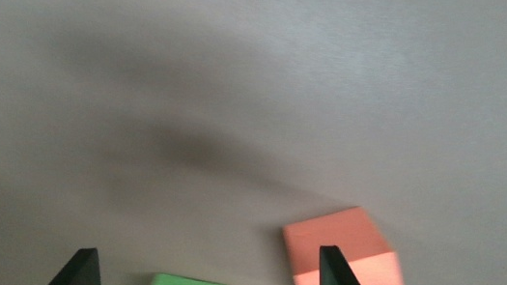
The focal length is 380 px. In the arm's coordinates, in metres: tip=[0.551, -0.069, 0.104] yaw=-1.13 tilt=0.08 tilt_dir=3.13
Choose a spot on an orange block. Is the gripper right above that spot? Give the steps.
Orange block: pixel (379, 271)
Spot straight below the gripper: (223, 170)
Error right in the picture ~ 0.090 m
Error up in the picture ~ -0.036 m
Picture right, in the arm's axes = (cos(yaw), sin(yaw)) = (cos(-1.13), sin(-1.13)) = (0.427, -0.904)
Picture up, in the arm's axes = (-sin(yaw), cos(yaw)) = (0.904, 0.427)
Move = error right * picture right + error up * picture up = 0.090 * (0.427, -0.904) + (-0.036) * (0.904, 0.427) = (0.006, -0.097) m
New position = tip + move = (0.551, -0.069) + (0.006, -0.097) = (0.557, -0.166) m
Distance to move = sqrt(0.006**2 + (-0.097)**2) = 0.097 m
Lined up (within 0.02 m)? 0.097 >= 0.02, so no
